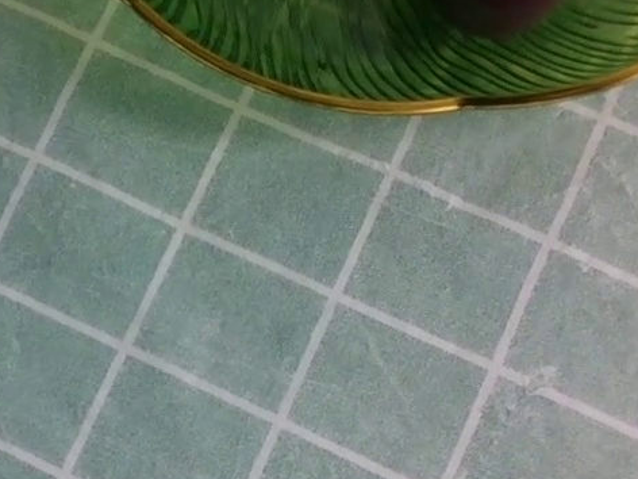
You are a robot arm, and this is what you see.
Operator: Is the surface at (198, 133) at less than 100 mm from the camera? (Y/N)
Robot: N.
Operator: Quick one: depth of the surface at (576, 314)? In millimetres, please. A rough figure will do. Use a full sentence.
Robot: In this image, the depth of the surface at (576, 314) is roughly 357 mm.
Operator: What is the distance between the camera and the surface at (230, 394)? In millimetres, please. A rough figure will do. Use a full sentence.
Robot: Looking through the camera, the surface at (230, 394) is about 341 mm away.
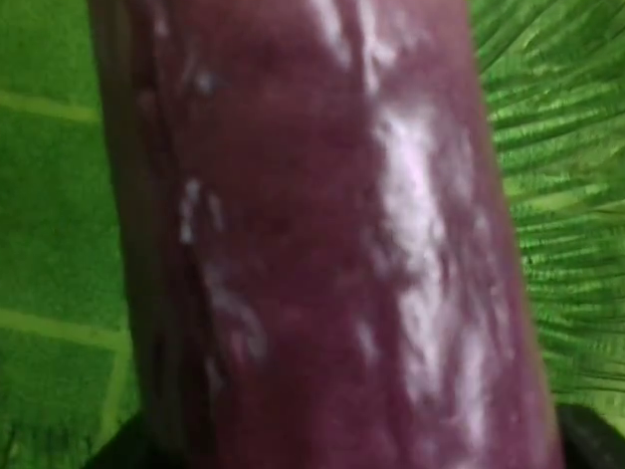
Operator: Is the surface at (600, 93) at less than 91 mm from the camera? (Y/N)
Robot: N.
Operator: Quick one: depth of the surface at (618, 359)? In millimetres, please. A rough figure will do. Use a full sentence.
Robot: In this image, the depth of the surface at (618, 359) is roughly 154 mm.
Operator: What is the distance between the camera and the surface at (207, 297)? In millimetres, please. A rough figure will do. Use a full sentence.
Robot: Looking through the camera, the surface at (207, 297) is about 80 mm away.
